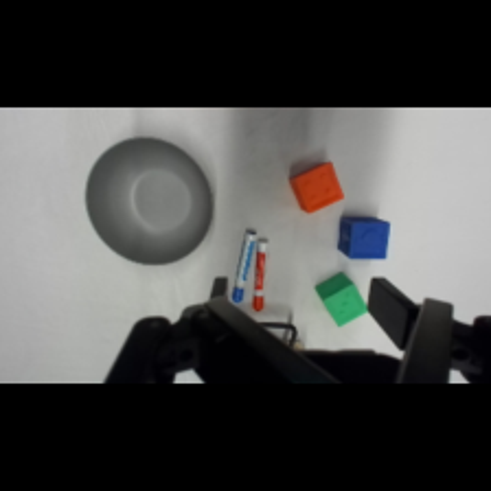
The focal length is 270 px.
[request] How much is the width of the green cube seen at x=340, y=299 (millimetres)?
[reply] Close to 50 millimetres.
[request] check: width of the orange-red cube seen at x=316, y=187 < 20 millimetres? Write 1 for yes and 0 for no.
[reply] 0
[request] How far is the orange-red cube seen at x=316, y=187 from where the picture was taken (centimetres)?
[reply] Roughly 37.1 centimetres.
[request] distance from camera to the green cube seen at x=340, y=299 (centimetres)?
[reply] I'd estimate 40.7 centimetres.
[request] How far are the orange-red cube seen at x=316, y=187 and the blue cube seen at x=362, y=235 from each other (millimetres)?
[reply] The distance is about 97 millimetres.
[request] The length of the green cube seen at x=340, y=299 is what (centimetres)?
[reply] I'd say 7.4 centimetres.
